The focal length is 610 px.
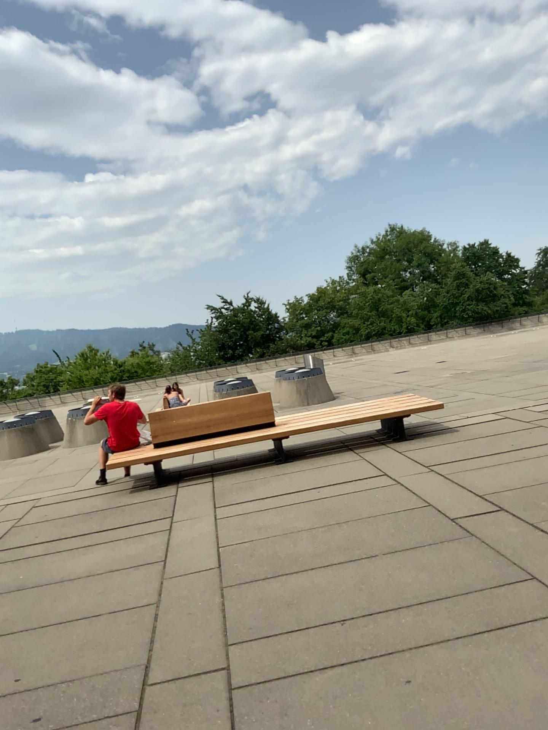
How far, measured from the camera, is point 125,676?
115 inches

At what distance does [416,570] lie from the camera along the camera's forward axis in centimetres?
360

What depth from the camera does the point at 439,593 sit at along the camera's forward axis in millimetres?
3268

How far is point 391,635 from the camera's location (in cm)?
291

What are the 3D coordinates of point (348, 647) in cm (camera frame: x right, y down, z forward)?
(35, 135, 287)

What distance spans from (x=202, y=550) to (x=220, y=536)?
0.29 m

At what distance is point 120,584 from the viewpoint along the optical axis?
4090 mm

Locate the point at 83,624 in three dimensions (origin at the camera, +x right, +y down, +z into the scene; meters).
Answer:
(-1.13, 1.55, 3.58)

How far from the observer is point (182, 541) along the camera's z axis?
477cm

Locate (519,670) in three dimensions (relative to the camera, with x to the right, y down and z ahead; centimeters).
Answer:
(100, 126, 248)

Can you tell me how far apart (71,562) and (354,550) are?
221 centimetres

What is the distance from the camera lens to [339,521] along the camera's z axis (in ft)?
15.3

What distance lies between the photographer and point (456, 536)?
13.2 ft

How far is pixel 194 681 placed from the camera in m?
2.79
